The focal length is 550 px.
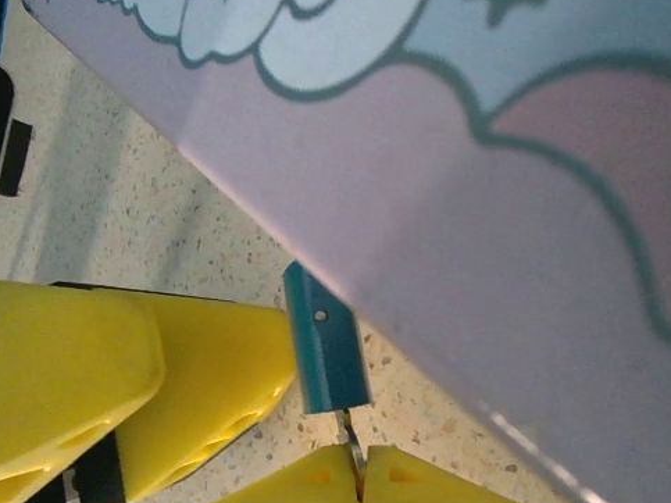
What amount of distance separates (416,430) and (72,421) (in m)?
0.075

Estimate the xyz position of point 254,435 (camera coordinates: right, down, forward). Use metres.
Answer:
(-0.025, 0.057, 0.168)

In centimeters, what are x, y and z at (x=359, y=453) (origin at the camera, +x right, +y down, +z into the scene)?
(0.4, 3.2, 8.5)

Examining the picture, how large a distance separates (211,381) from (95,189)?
20.8 centimetres

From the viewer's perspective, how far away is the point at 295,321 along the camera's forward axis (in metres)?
0.086

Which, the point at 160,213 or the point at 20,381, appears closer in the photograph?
the point at 20,381

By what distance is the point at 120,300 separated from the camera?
81 mm

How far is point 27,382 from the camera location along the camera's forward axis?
72 mm

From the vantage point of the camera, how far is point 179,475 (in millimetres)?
148

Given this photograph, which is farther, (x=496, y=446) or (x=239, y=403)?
(x=239, y=403)

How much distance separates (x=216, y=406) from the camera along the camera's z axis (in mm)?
130

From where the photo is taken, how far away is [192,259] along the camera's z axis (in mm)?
210

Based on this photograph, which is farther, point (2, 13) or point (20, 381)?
point (2, 13)

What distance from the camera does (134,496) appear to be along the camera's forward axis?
0.137m

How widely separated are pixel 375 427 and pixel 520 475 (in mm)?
39

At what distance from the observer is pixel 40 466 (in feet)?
0.252

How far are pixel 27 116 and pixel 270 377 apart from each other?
15.98 inches

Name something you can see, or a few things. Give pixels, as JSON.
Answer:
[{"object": "key", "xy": [349, 434]}]
